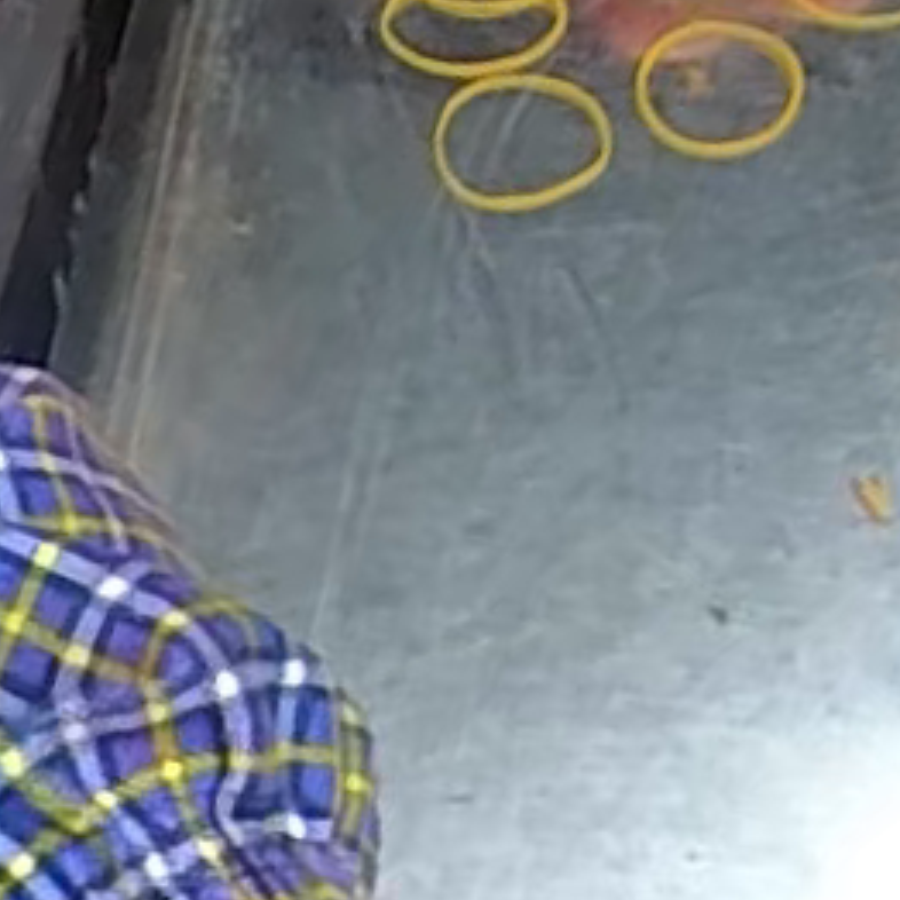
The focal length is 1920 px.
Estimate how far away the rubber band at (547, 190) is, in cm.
50.6
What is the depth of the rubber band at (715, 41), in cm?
51.9
